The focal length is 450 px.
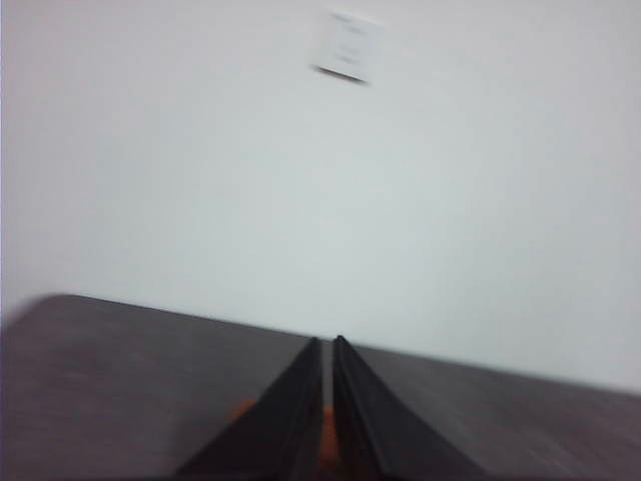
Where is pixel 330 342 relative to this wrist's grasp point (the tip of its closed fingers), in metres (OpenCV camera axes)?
(0.002, 0.161, 0.729)

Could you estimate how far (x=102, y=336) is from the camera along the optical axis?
2.223 feet

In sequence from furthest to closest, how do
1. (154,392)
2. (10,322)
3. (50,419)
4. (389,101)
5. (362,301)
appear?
(362,301)
(389,101)
(10,322)
(154,392)
(50,419)

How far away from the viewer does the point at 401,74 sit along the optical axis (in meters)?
0.764

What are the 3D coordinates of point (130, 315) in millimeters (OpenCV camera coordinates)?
(-326, 123, 753)

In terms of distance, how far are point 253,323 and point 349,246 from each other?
22.4cm

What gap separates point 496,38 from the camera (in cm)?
78.0

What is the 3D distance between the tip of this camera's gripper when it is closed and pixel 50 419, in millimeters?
520

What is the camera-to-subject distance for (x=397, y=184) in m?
0.807

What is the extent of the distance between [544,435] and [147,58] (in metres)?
0.871

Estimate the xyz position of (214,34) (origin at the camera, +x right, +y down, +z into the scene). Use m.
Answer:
(-0.174, -0.316, 0.700)

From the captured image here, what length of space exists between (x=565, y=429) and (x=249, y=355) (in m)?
0.559

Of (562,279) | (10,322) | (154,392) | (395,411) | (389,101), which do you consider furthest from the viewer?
(562,279)

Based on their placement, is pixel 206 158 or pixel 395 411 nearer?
pixel 395 411

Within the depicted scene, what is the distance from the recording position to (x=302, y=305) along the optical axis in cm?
83.5

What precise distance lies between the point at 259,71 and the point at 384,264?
39.3 cm

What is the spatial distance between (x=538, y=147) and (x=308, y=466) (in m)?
0.862

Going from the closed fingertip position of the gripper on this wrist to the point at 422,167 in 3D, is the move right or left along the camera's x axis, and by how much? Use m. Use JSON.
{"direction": "right", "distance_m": 0.166}

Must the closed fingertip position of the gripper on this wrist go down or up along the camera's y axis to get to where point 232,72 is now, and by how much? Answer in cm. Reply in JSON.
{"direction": "up", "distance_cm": 29.4}

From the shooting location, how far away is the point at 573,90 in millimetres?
824

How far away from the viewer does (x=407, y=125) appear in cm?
78.4

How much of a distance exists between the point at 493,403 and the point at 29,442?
70.1cm

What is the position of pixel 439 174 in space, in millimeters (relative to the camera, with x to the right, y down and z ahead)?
(199, -119, 817)

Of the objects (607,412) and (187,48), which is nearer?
(187,48)

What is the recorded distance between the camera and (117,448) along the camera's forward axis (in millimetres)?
495

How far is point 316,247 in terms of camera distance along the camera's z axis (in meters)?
0.805

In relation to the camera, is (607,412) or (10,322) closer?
(10,322)
